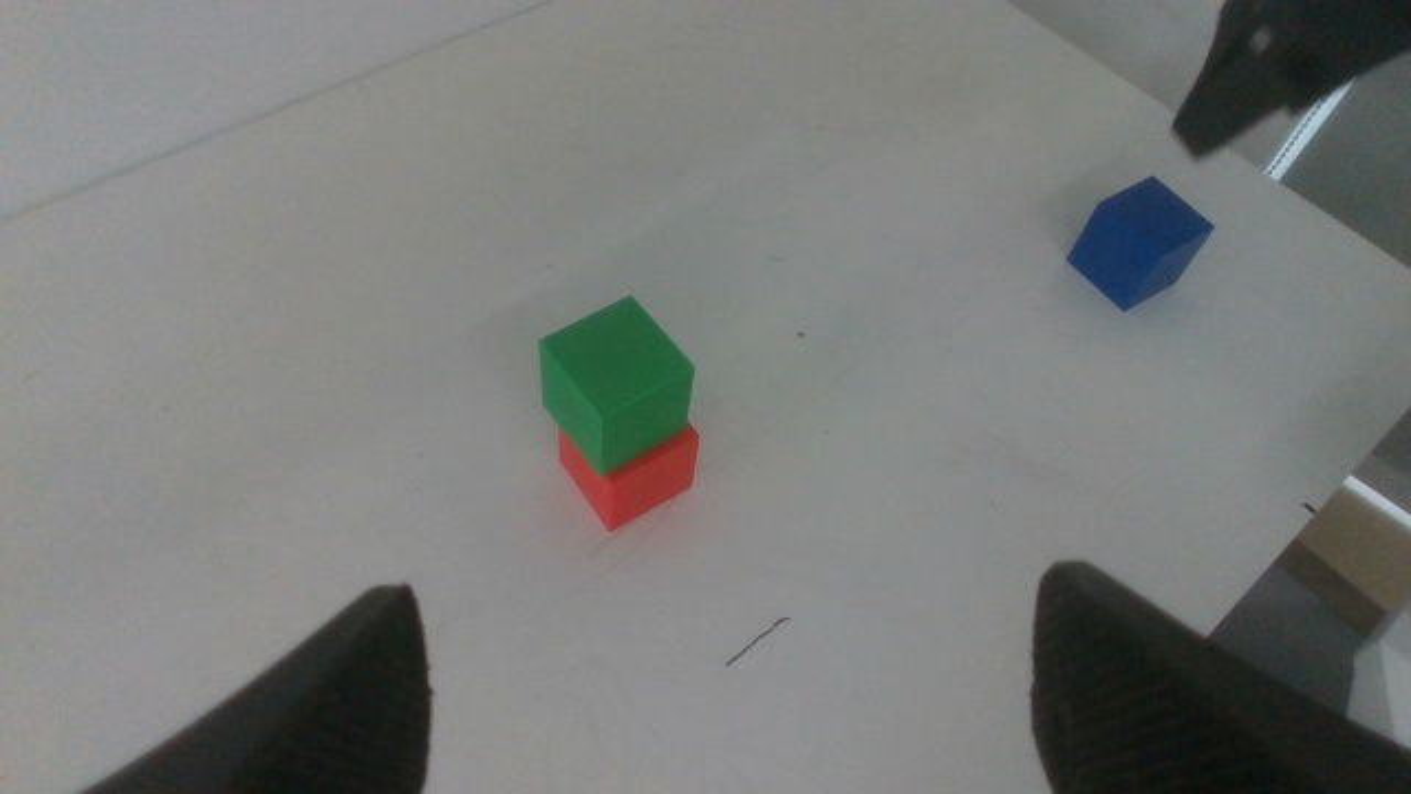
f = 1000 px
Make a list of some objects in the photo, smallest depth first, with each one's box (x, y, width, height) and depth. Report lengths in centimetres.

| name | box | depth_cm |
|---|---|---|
| green cube | [540, 296, 154, 178] | 44.0 |
| red cube | [558, 426, 141, 103] | 49.7 |
| blue cube | [1067, 176, 146, 135] | 59.5 |

